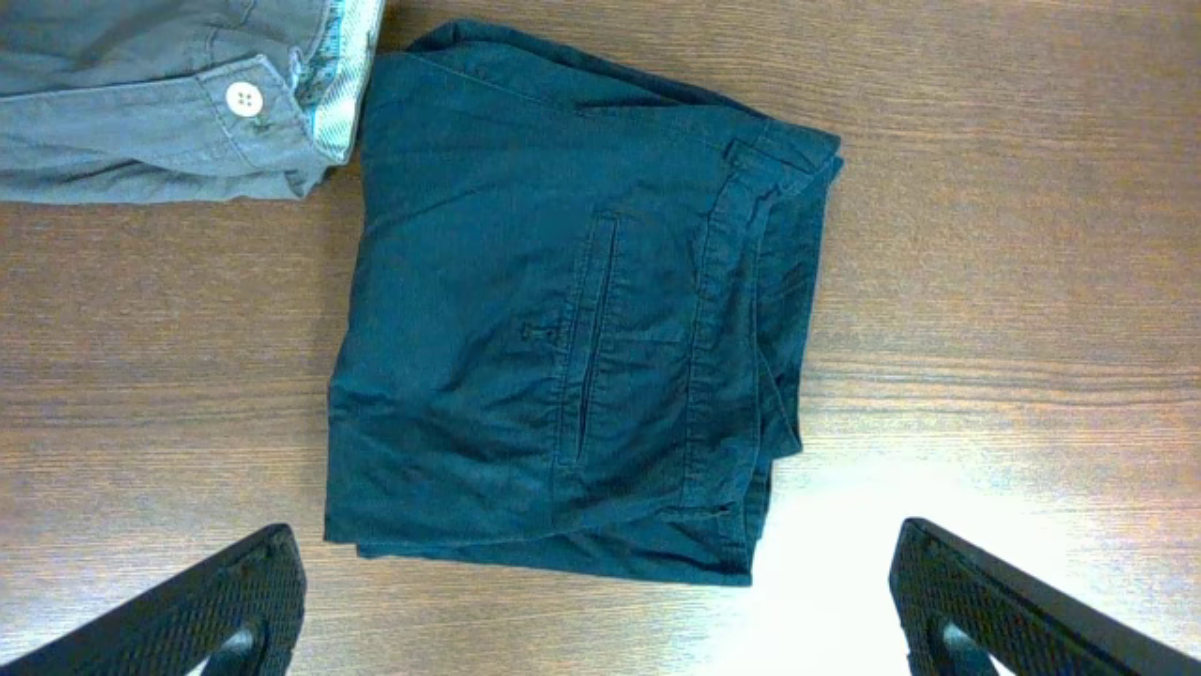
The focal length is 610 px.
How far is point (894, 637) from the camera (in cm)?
38.7
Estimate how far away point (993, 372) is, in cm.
40.3
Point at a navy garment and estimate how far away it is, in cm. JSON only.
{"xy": [569, 372], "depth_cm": 32.6}
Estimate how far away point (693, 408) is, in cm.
33.7
